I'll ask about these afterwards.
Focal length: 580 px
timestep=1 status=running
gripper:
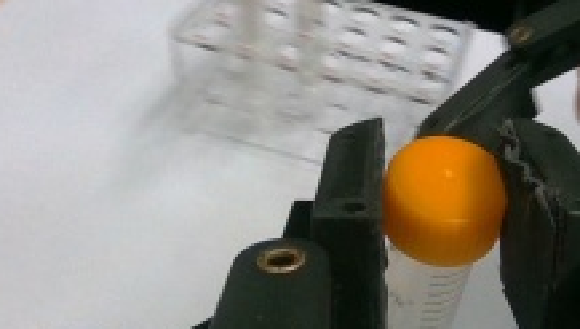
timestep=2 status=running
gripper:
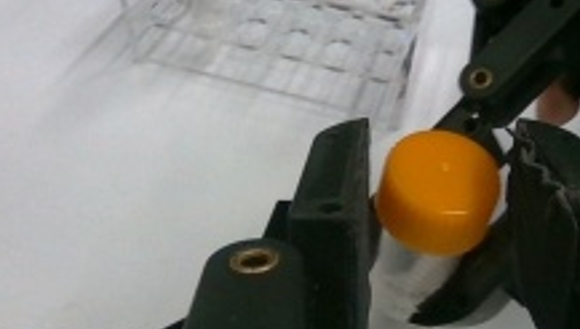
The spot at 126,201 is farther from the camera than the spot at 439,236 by 7.4 in.
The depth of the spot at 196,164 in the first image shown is 13.8 in.
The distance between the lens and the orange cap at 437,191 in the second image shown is 3.7 in.
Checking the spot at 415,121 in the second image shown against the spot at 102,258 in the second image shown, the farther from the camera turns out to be the spot at 415,121 in the second image shown.
